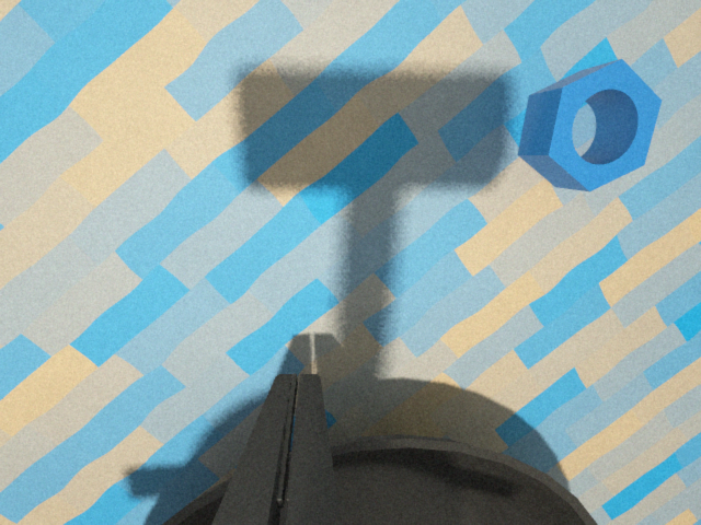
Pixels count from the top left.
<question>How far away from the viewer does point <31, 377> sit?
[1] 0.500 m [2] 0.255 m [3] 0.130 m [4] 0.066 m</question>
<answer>[3] 0.130 m</answer>
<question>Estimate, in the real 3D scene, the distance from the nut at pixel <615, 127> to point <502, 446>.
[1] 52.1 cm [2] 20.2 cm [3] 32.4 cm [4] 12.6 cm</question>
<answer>[4] 12.6 cm</answer>
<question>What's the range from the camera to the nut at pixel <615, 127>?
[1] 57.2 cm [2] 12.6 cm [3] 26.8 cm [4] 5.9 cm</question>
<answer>[2] 12.6 cm</answer>
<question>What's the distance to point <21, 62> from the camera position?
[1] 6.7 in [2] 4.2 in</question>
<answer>[2] 4.2 in</answer>
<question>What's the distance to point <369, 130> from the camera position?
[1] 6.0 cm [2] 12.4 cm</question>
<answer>[2] 12.4 cm</answer>
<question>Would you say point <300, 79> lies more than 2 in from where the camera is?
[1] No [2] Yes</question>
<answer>[2] Yes</answer>
